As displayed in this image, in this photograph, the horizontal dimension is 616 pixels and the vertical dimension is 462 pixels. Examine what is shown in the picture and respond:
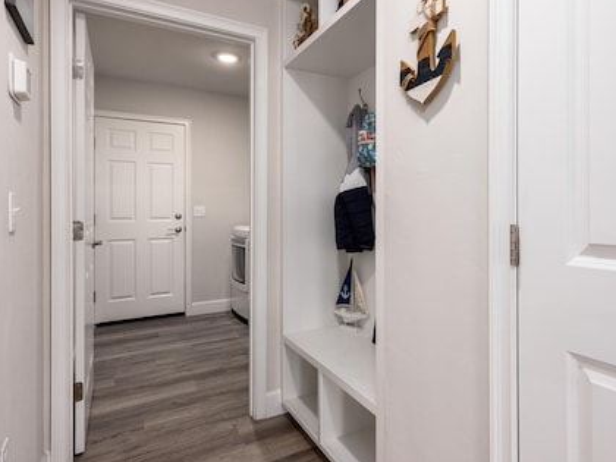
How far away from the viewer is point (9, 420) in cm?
123

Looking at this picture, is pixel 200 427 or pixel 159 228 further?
pixel 159 228

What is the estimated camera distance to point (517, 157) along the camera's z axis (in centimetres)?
83

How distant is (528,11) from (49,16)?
6.06 ft

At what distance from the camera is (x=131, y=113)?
4.10 meters

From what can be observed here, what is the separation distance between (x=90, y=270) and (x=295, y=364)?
1215 millimetres

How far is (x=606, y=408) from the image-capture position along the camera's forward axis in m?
0.69

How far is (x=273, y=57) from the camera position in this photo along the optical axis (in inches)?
85.4

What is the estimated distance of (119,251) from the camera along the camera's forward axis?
4.12 m

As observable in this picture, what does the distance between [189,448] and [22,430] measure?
2.47 feet

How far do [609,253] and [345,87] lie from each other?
1.84 metres

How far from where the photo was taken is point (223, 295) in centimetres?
455

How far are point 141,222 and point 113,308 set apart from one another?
874 millimetres

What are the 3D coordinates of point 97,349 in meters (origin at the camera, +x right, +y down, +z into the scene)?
(-1.63, 0.93, 3.33)

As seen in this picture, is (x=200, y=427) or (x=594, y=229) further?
(x=200, y=427)

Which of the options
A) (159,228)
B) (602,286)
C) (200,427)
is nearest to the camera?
(602,286)

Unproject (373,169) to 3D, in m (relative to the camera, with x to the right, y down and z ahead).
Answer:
(0.34, -0.31, 1.98)

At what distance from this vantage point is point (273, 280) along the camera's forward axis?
220 cm

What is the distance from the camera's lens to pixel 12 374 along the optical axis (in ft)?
4.20

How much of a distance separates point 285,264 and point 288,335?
0.37 metres

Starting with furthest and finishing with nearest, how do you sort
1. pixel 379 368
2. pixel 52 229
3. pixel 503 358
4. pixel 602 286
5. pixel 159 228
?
pixel 159 228, pixel 52 229, pixel 379 368, pixel 503 358, pixel 602 286

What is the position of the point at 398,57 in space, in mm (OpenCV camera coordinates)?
(279, -526, 1192)

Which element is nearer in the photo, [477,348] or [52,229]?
[477,348]
